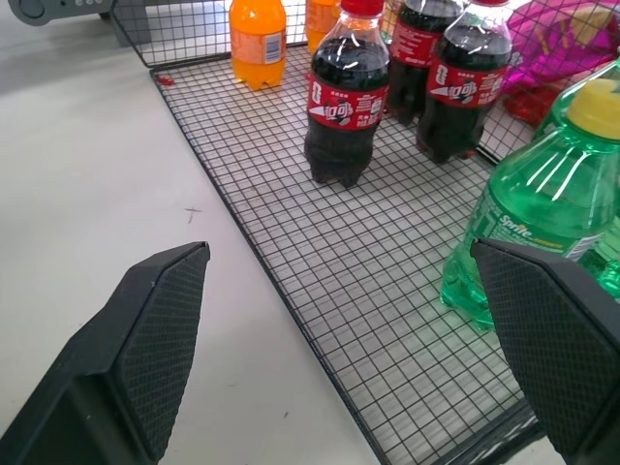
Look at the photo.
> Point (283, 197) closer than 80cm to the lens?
yes
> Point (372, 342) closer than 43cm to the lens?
yes
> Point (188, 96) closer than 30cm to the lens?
no
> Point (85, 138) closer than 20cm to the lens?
no
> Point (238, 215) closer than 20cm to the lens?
no
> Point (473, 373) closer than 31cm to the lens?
yes
